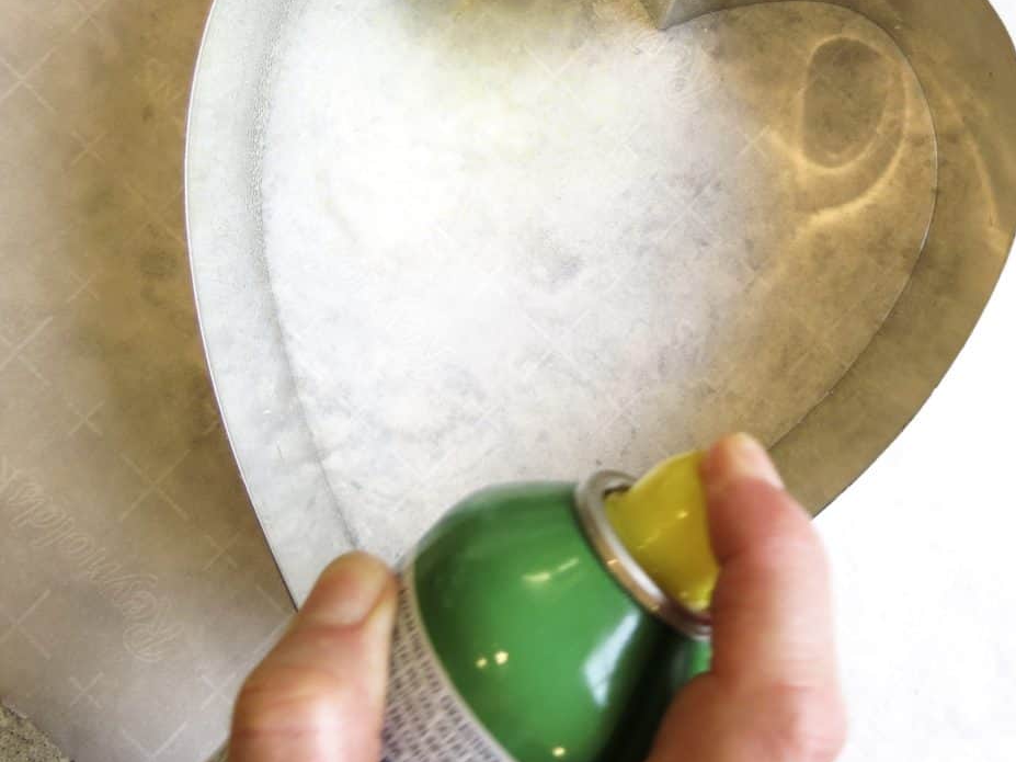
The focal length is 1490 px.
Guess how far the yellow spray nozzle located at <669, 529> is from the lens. Its depth is about 9.8 inches.
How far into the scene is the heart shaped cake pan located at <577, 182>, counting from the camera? About 15.4 inches.
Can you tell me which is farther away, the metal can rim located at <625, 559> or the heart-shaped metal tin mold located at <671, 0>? The heart-shaped metal tin mold lies farther out.
